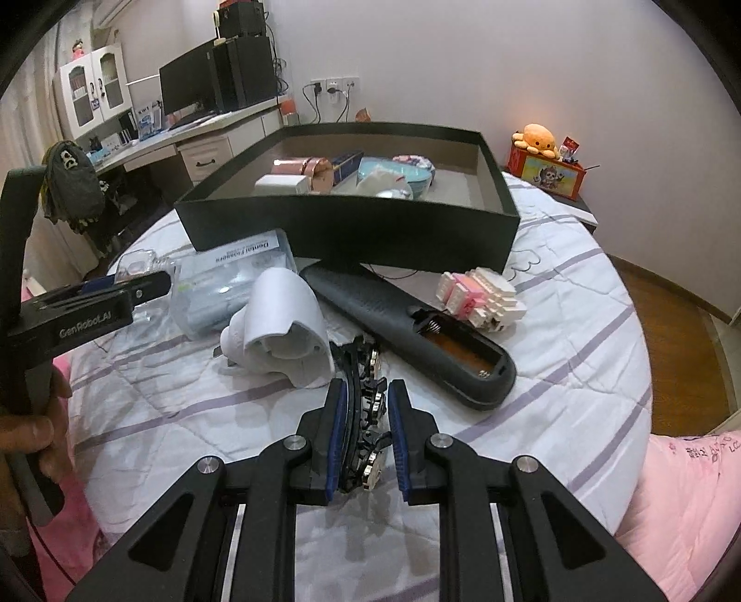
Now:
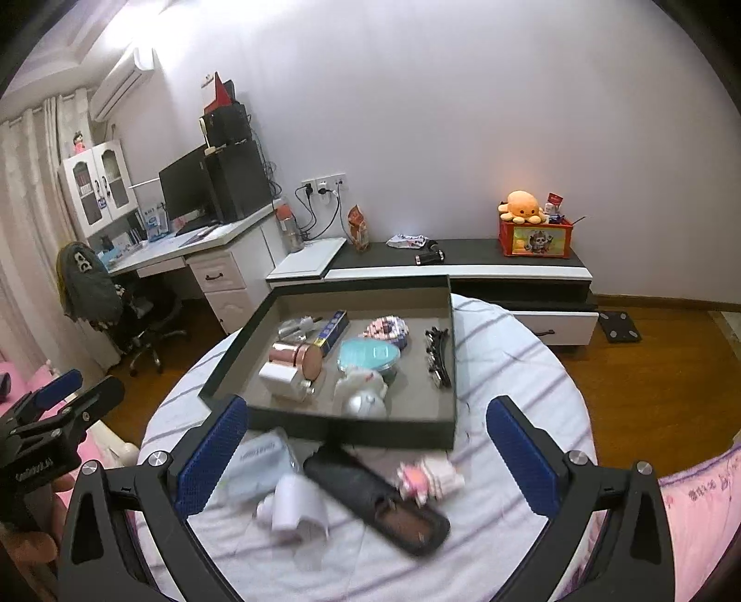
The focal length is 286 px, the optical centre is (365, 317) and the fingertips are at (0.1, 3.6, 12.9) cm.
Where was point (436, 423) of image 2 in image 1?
[496, 214]
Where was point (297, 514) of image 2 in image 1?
[287, 317]
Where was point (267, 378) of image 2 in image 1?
[266, 186]
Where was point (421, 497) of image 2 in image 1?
[479, 311]
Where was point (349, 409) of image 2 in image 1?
[377, 196]
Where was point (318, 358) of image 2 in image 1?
[330, 180]
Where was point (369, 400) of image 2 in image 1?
[403, 193]
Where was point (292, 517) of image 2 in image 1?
[280, 321]
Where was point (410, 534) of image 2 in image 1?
[466, 365]
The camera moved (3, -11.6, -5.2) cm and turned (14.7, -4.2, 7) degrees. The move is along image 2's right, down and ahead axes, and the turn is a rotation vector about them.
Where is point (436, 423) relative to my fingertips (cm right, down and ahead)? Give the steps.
In image 1: (496, 214)
Lens distortion: too large to triangulate
Depth ~ 21.3 cm
Right of the camera ~ 5.7 cm
Down from the camera ~ 8.4 cm
Offset = (right, down, depth) - fingertips = (5.7, 8.4, 21.3) - (0.1, 3.6, 12.9) = (5.6, 4.8, 8.4) cm
Between the fingers? no
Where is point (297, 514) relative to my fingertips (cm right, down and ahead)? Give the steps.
In image 1: (287, 317)
Lens distortion: too large to triangulate
Depth ~ 17.9 cm
Right of the camera ~ -5.3 cm
Down from the camera ~ 15.2 cm
Offset = (right, down, depth) - fingertips = (-5.3, 15.2, 17.9) - (0.1, 3.6, 12.9) = (-5.4, 11.6, 5.0) cm
Between the fingers? no
